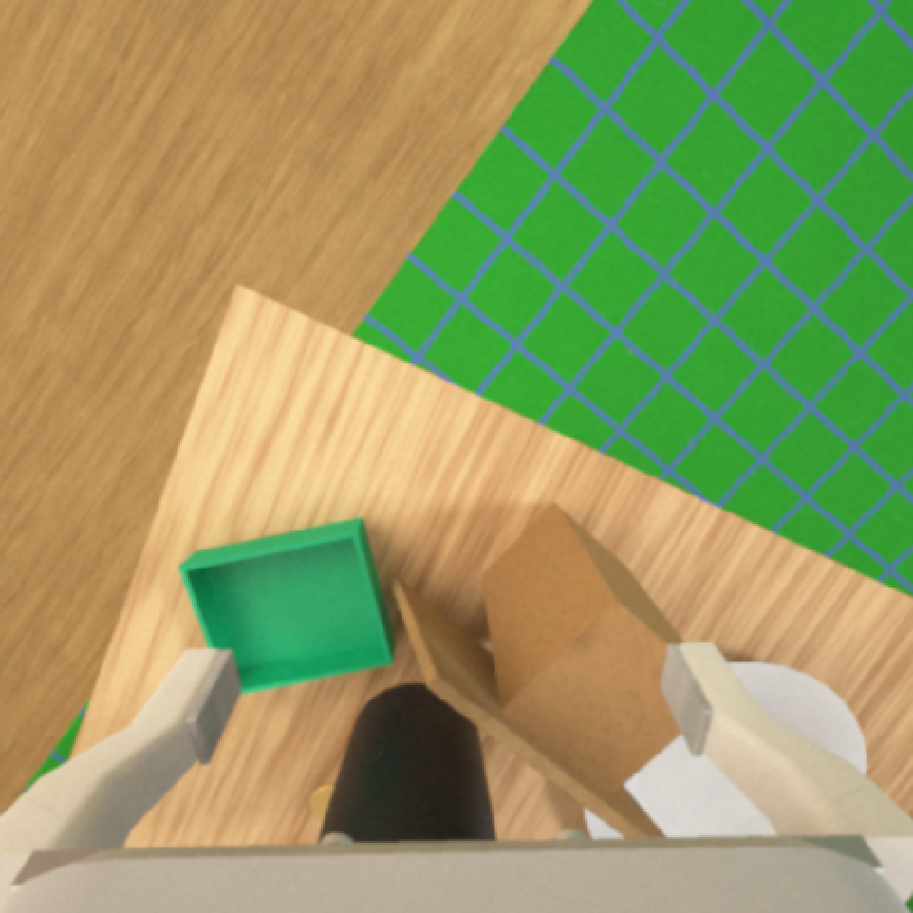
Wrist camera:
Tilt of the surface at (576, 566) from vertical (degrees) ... 0
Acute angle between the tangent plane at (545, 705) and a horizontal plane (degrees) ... 0
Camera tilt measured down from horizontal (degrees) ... 77
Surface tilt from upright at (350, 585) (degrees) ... 90
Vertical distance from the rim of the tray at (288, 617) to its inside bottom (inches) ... 0.6
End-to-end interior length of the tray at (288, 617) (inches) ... 2.8
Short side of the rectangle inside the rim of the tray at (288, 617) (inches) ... 2.4
